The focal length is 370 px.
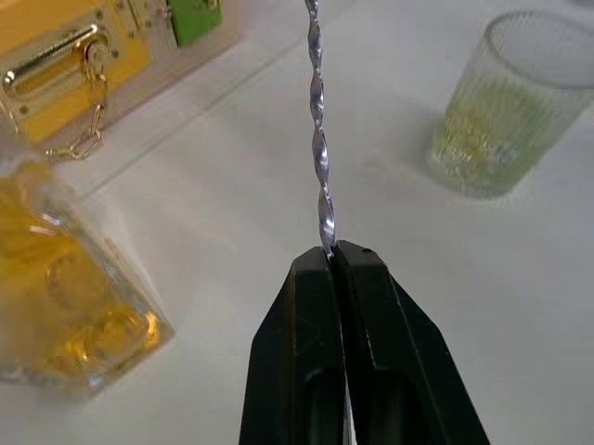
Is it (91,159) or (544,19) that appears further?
(91,159)

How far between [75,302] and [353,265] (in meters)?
0.13

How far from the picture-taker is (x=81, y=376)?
170 mm

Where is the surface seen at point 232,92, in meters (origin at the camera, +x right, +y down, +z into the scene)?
(-0.054, -0.107, 0.302)

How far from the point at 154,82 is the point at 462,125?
23.2 centimetres

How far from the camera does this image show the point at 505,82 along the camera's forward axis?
0.608ft

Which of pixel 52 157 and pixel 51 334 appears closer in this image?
pixel 51 334

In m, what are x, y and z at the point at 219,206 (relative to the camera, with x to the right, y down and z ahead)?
(-0.053, -0.010, 0.249)

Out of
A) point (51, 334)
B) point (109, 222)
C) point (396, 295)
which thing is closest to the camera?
point (396, 295)

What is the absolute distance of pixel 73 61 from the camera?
0.23 m

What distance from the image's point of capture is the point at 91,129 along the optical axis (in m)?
0.26

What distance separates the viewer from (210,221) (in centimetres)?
24.4

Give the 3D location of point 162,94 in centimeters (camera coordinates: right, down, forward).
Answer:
(-11.1, -10.5, 30.0)

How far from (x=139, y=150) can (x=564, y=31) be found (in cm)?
28.2

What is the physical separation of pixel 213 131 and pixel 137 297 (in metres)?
0.14

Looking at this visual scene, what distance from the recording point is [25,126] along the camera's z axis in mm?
222

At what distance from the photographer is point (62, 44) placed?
214 mm

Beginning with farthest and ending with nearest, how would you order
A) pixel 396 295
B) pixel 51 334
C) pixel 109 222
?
pixel 109 222
pixel 51 334
pixel 396 295

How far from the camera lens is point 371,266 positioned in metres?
0.07

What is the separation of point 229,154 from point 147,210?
0.07 m

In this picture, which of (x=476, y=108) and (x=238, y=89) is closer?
(x=476, y=108)

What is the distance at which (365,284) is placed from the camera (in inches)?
2.79

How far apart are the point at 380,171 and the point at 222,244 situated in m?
0.12
